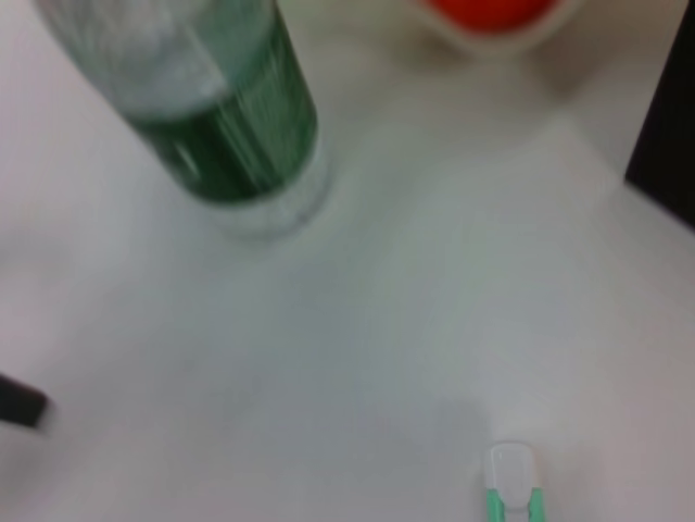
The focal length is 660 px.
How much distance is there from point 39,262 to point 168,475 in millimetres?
116

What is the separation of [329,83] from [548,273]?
0.129 metres

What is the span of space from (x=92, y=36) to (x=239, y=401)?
0.453 ft

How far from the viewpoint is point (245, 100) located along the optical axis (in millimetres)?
191

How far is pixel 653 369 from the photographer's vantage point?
8.83 inches

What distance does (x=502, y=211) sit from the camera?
0.842 ft

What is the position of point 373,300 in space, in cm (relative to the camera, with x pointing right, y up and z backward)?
(0.7, -1.5, -25.4)

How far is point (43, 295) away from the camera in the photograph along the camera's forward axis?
0.286 metres

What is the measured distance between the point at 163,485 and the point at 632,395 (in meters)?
0.169

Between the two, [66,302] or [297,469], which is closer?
[297,469]

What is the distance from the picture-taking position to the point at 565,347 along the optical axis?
0.233m

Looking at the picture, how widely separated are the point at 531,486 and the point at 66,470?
172 mm

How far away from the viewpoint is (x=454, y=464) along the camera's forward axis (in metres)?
0.226

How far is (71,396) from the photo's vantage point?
0.871 feet

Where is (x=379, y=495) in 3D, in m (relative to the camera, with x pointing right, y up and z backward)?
(0.008, -0.080, -0.227)

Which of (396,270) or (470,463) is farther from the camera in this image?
(396,270)

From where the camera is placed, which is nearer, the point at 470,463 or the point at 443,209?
the point at 470,463

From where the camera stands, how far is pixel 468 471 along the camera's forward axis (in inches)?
8.83

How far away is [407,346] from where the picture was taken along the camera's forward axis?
0.802ft

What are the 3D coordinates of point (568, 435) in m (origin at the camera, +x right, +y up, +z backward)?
(0.072, -0.058, -0.222)

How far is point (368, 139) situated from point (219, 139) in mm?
95
